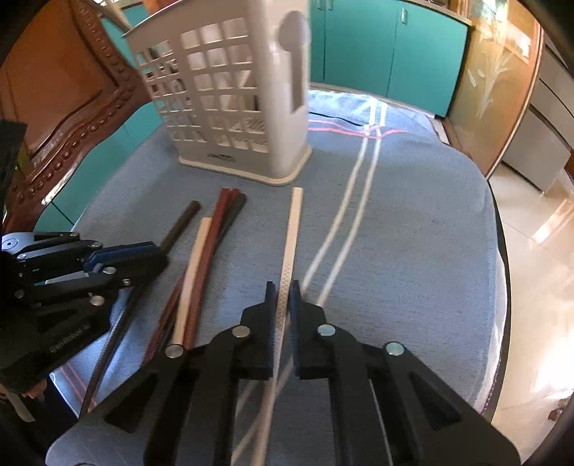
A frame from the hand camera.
If you stretched a string from point (147, 235) straight to the white chopstick located at (292, 229), how long would it be? Answer in centimetres. A rough figure will do. Return JSON. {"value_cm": 12}
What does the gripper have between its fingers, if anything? It has a thin, pale stick that looks like a chopstick between its fingers.
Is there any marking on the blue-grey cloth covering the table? Yes, a pair of pale stripes runs along the cloth.
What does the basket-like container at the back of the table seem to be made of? Off-white plastic
Point (147, 235) and point (253, 323): which one is nearer to the camera? Return JSON. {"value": "point (253, 323)"}
please estimate depth for the white chopstick located at (292, 229)
Answer in centimetres. A rough figure will do. Return JSON. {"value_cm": 15}
